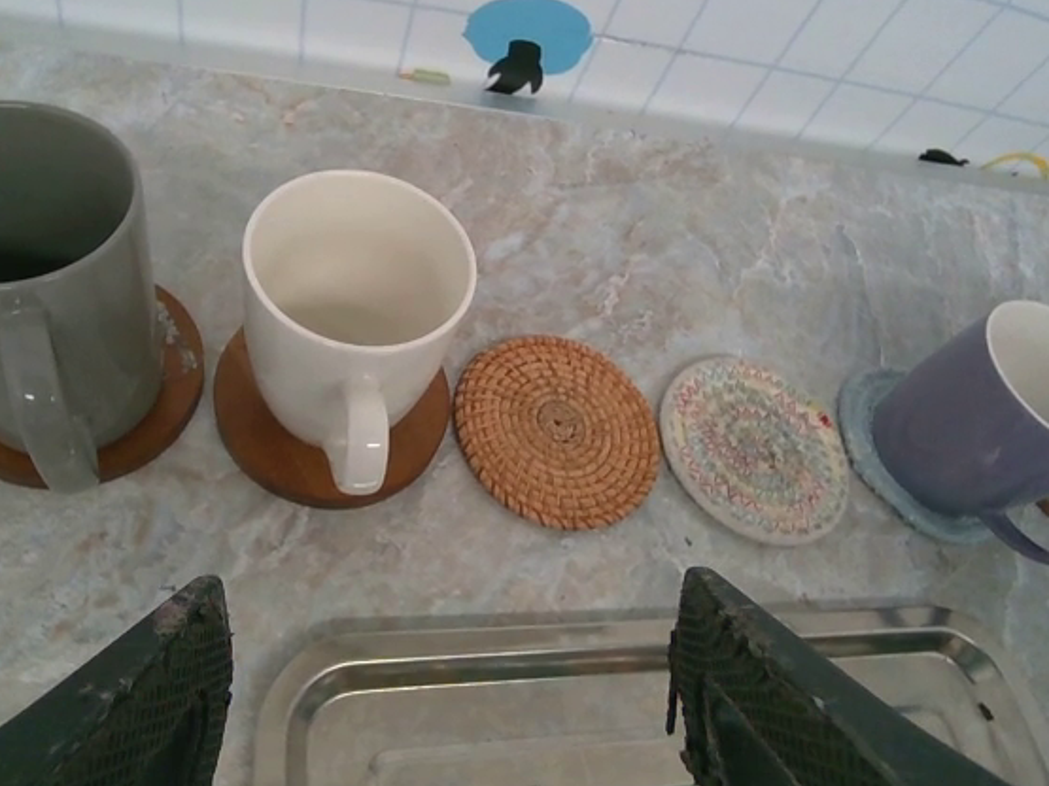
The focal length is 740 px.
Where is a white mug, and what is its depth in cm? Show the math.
Position in the image: (358, 263)
Opposite edges: (281, 423), (400, 180)
Span in pixels = sqrt((400 - 281)^2 + (423 - 180)^2) = 271 px
Physical span ≈ 10.5 cm
Distance = focal length * physical span / span in pixels = 740 * 10.5 / 271 = 28.7 cm
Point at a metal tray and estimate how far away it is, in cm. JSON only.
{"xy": [484, 717], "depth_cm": 29.1}
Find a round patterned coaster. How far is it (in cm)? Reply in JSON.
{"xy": [554, 427], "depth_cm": 36.7}
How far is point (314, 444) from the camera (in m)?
0.325
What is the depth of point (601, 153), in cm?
50.4
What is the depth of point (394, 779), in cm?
27.2
